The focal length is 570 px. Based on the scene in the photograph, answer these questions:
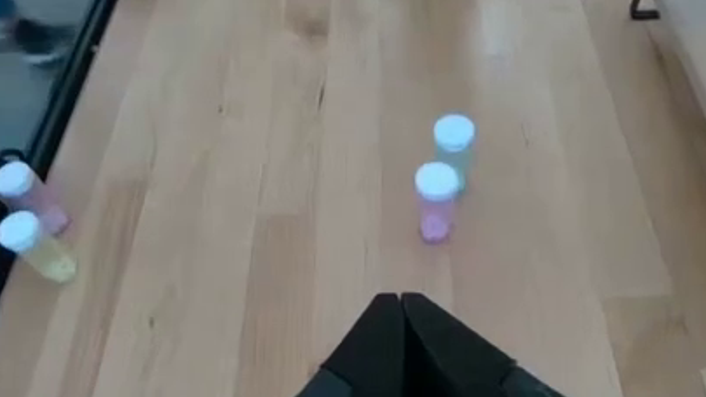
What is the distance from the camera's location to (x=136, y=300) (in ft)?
1.301

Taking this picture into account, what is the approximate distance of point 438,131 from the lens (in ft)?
1.235

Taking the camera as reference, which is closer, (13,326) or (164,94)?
(13,326)

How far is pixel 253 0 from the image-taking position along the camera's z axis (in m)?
0.588

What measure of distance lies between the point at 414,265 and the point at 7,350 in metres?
0.289

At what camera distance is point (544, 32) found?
1.682ft

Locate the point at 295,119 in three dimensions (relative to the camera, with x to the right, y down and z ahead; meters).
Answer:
(-0.049, -0.068, 0.483)

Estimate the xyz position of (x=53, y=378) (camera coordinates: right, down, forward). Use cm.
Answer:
(-20.0, 12.1, 36.8)

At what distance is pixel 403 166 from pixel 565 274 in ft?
0.474

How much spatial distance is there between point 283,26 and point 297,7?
0.031m

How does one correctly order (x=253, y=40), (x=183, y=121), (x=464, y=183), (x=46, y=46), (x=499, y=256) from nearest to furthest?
(x=499, y=256) → (x=464, y=183) → (x=183, y=121) → (x=253, y=40) → (x=46, y=46)

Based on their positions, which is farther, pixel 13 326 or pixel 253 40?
pixel 253 40

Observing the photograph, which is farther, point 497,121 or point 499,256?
point 497,121

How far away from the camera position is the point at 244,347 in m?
0.366

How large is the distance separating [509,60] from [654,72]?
11.8cm

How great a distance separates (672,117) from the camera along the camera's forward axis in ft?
1.439

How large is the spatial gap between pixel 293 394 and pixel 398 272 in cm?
10.7

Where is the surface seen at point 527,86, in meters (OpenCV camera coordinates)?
(0.147, -0.094, 0.475)

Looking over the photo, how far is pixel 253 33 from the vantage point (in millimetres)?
556

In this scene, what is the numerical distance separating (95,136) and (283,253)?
0.729 feet

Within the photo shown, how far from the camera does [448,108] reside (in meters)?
0.471

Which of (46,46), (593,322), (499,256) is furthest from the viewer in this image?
(46,46)

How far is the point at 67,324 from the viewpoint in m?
0.391
